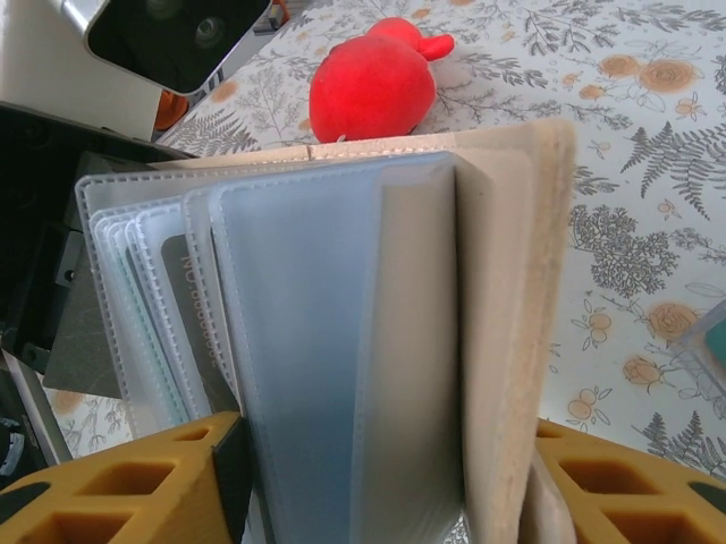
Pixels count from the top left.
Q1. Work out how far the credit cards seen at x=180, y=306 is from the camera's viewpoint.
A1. Somewhere near 3 inches.

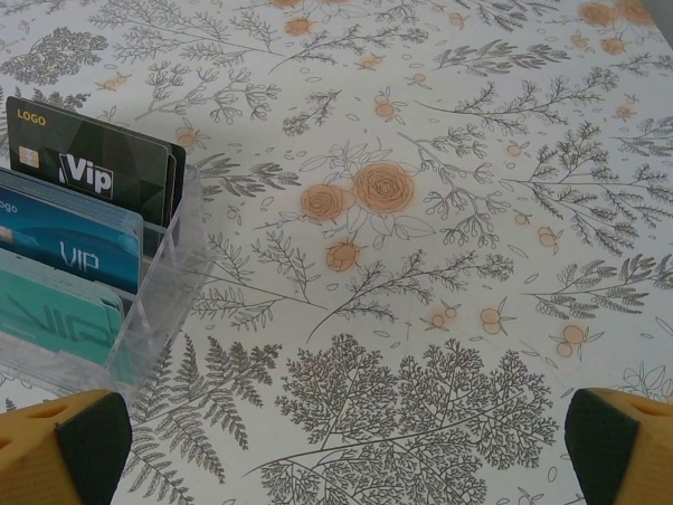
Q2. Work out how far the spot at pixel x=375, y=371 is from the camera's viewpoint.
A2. Somewhere near 9 inches.

